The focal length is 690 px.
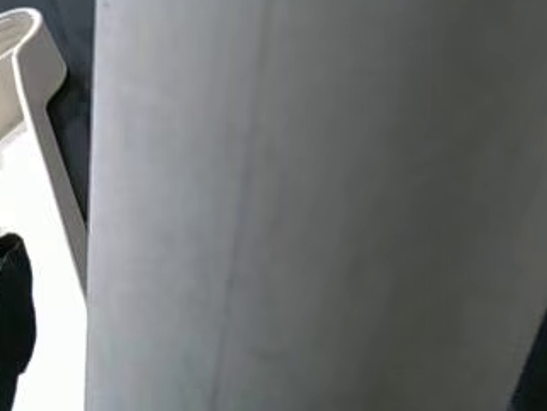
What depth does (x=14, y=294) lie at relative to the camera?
3.62 inches

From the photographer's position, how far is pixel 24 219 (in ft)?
0.80

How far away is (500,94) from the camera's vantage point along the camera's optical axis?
0.05 metres

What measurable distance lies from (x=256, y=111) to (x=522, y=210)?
2.0 centimetres

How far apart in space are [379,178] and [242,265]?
0.046 ft

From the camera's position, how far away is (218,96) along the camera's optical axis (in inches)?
2.12

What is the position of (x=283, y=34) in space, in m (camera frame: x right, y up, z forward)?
(0.001, 0.012, 0.049)

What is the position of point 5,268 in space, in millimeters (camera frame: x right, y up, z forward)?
(-36, -9, 91)

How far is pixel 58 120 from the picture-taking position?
0.30 m

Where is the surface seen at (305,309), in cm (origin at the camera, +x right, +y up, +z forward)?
(0.2, -0.8, 5.5)

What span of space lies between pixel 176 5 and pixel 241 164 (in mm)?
13

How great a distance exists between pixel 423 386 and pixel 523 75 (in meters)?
0.03

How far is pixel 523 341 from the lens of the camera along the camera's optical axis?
0.217 feet

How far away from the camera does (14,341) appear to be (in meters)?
0.09

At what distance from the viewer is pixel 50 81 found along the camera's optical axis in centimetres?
31.2

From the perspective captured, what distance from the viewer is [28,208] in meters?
0.25
